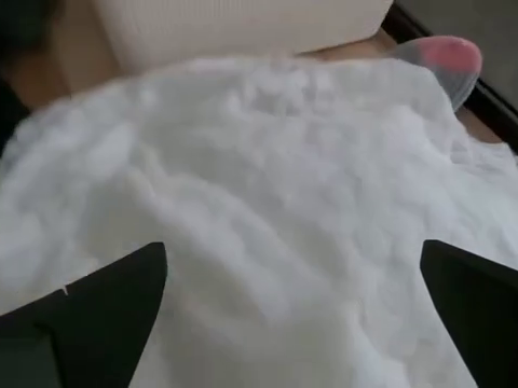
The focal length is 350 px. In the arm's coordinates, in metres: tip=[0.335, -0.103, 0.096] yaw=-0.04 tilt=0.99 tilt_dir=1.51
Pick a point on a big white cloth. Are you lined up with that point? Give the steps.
Big white cloth: at (285, 165)
Where the gripper would land, going straight down: (294, 277)
Offset right in the image: about -0.001 m
Offset up in the image: about 0.057 m
Image right, in the arm's axes = (cos(yaw), sin(yaw)) = (cos(-0.04), sin(-0.04)) = (0.999, -0.040)
Image up, in the arm's axes = (-sin(yaw), cos(yaw)) = (0.040, 0.999)
Move = offset right * image right + offset up * image up = -0.001 * (0.999, -0.040) + 0.057 * (0.040, 0.999) = (0.001, 0.057) m
Target = tip + move = (0.335, -0.103) + (0.001, 0.057) = (0.336, -0.046) m
Length of the move = sqrt(0.001^2 + 0.057^2) = 0.057 m
Lined up (within 0.02 m)? 0.057 >= 0.02, so no
